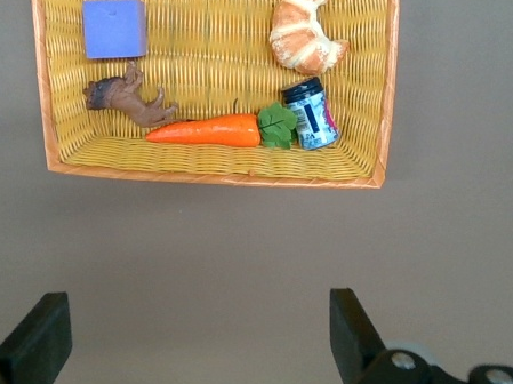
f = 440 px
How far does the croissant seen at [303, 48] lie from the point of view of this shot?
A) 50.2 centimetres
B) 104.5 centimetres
A
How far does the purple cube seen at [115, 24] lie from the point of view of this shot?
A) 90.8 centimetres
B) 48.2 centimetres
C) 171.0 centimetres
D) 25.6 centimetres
B
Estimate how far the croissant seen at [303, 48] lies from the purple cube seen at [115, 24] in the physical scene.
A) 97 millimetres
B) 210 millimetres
B
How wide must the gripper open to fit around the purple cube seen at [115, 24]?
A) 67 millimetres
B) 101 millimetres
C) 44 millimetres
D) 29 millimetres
A
